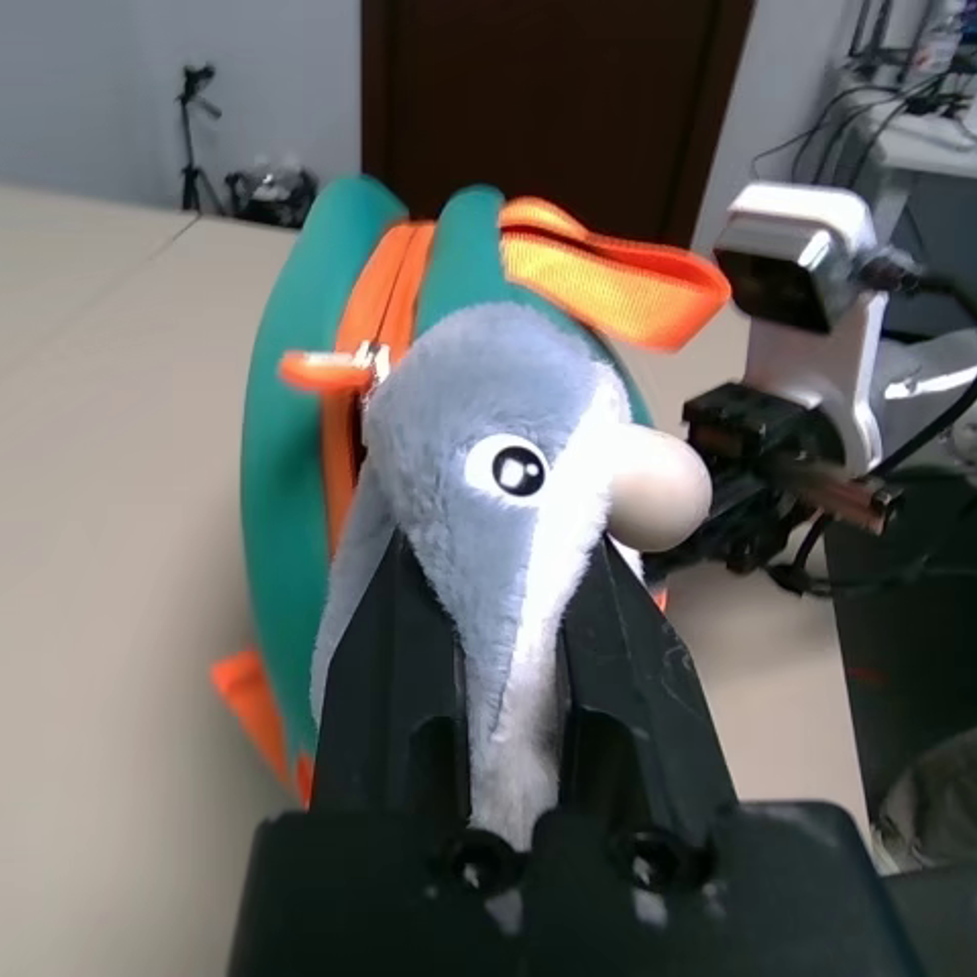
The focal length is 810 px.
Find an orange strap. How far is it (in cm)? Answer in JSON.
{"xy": [648, 296], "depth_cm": 23.6}
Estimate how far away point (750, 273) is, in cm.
28.1
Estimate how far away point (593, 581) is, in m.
0.10
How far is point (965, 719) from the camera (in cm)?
132.7
